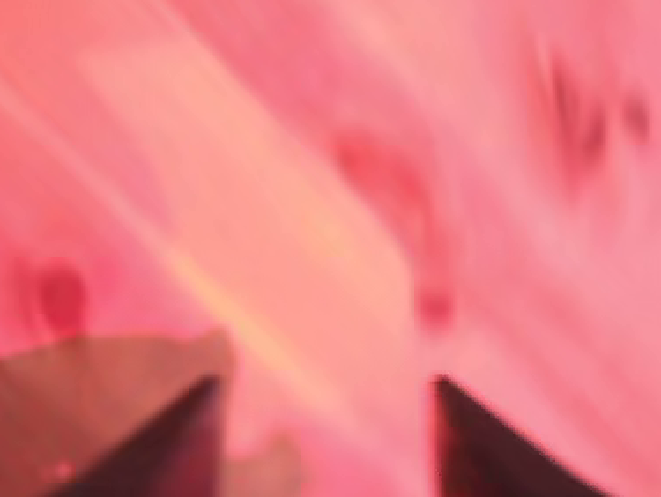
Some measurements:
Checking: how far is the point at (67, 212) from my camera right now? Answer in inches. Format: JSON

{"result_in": 7.4}

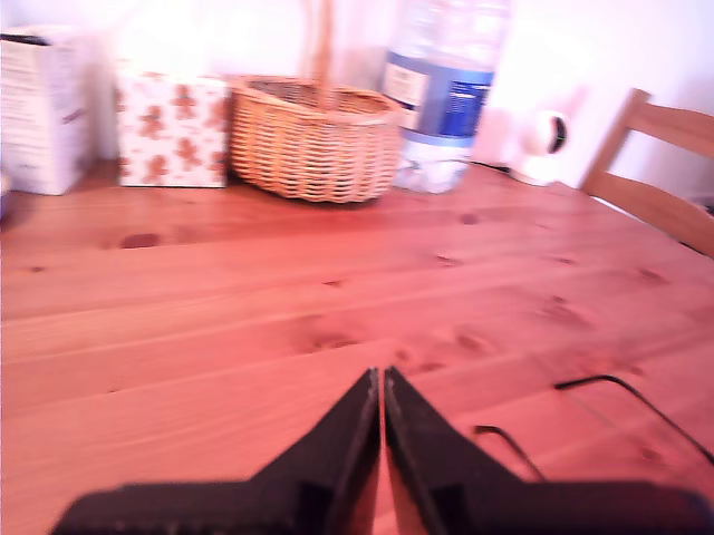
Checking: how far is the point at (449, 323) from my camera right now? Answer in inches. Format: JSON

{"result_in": 18.1}

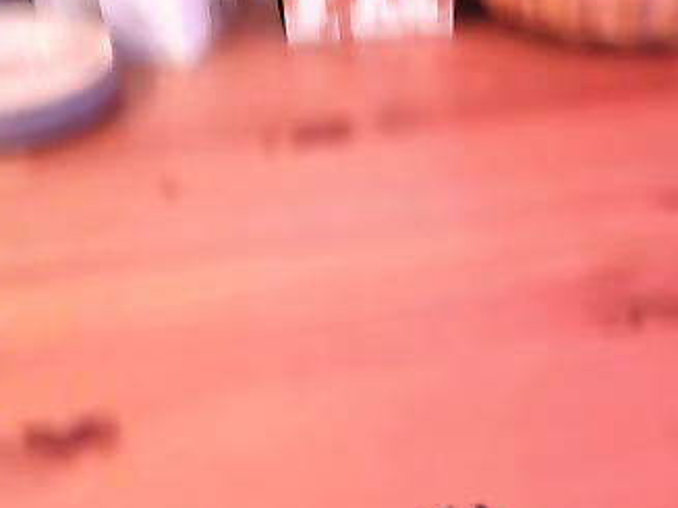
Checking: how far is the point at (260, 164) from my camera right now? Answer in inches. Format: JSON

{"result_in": 20.0}

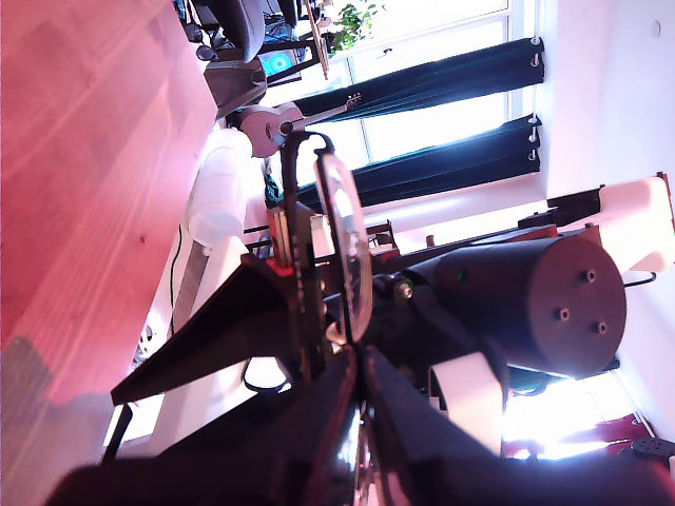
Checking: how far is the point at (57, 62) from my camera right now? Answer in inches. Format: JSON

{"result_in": 11.9}

